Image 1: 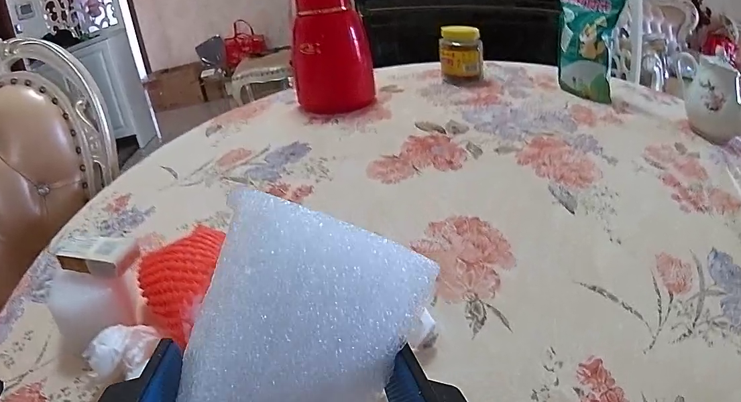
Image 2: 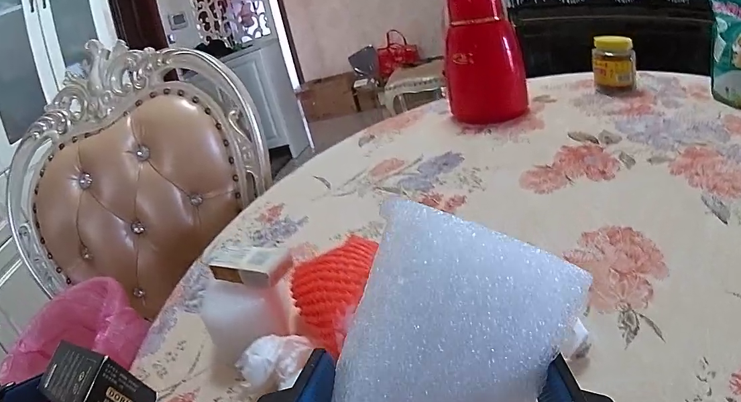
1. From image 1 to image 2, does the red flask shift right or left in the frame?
Right.
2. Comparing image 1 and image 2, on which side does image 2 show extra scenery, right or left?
Left.
